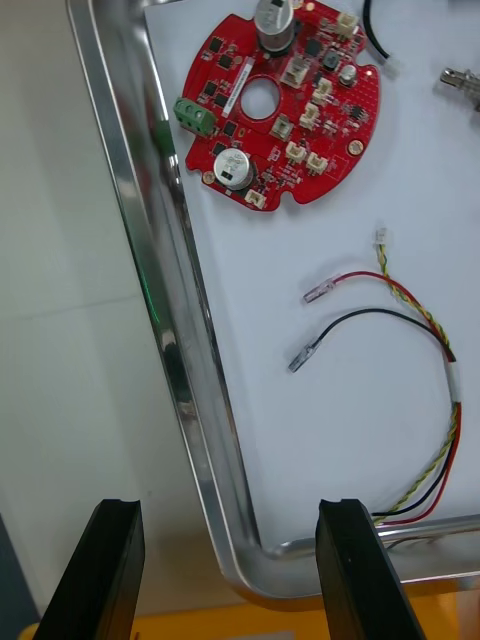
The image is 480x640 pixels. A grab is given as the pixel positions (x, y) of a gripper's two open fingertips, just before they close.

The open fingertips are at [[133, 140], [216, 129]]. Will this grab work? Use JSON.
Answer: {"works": false, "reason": "misses"}

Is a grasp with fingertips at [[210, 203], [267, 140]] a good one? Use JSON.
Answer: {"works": true}

